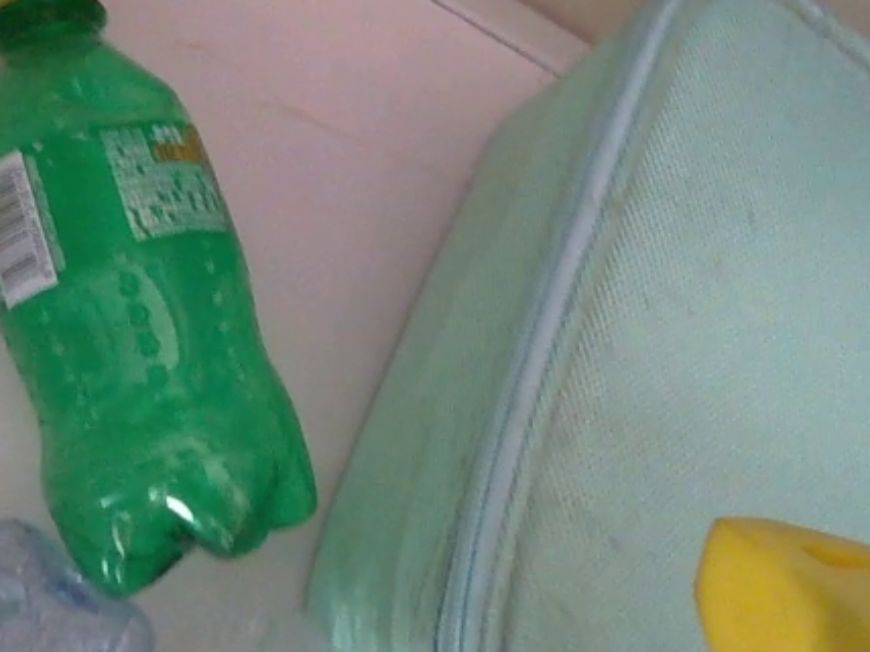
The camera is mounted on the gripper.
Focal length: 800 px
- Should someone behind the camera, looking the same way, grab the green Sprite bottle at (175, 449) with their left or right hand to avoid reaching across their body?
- Left.
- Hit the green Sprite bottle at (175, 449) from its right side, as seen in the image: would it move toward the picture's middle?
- No.
